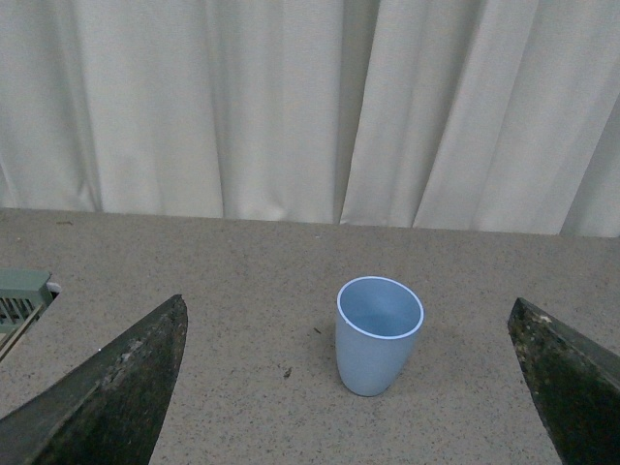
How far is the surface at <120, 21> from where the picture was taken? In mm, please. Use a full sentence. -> The surface at <120, 21> sits 494 mm from the camera.
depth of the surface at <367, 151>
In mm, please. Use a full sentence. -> From the viewpoint of this photo, the surface at <367, 151> is 590 mm away.
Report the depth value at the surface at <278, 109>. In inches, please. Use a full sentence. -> In camera coordinates, the surface at <278, 109> has a depth of 22 in.
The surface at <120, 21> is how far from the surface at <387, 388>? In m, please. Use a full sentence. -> The surface at <387, 388> and the surface at <120, 21> are 0.55 m apart.
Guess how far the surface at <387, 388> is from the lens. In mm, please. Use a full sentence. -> The distance from the camera to the surface at <387, 388> is 400 mm.
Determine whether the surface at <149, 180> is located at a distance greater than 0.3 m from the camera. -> yes
